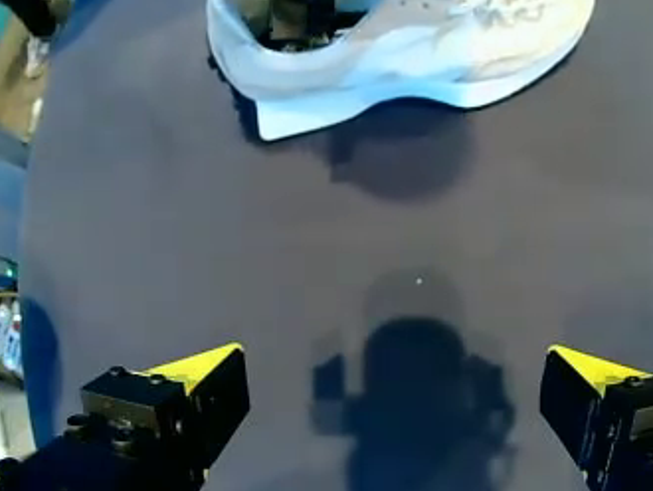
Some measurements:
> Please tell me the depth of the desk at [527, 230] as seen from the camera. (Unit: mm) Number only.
263
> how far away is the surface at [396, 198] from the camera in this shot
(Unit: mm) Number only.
286
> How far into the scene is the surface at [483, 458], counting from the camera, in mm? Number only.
248
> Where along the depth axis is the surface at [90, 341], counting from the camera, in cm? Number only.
32.2
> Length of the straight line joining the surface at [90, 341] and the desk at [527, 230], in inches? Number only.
14.5
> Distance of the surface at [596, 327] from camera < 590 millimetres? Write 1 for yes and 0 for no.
1
